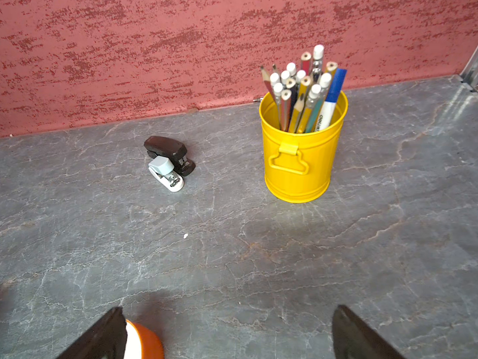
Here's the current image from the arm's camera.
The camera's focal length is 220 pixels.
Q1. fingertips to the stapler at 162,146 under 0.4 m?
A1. Yes

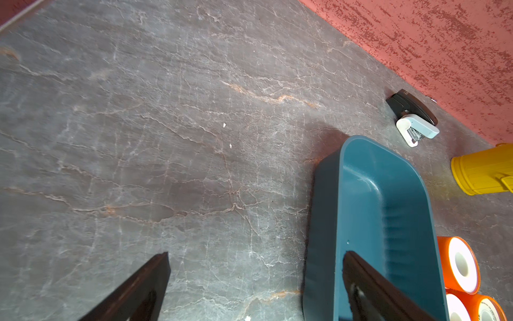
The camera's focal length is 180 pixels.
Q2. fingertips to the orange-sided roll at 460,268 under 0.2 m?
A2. No

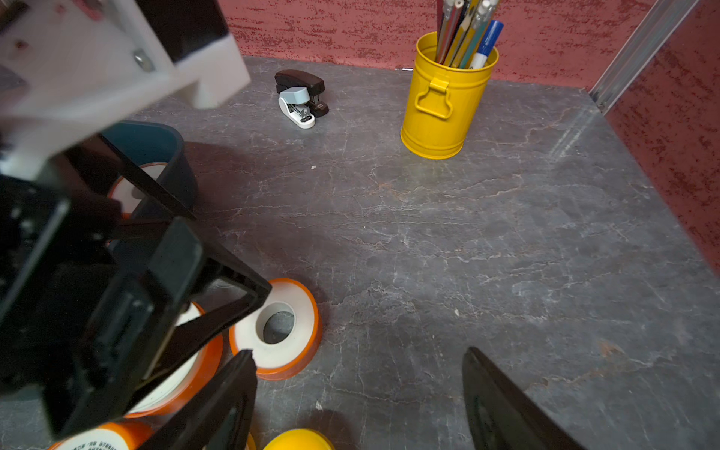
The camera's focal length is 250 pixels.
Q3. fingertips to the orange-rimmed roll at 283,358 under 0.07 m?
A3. No

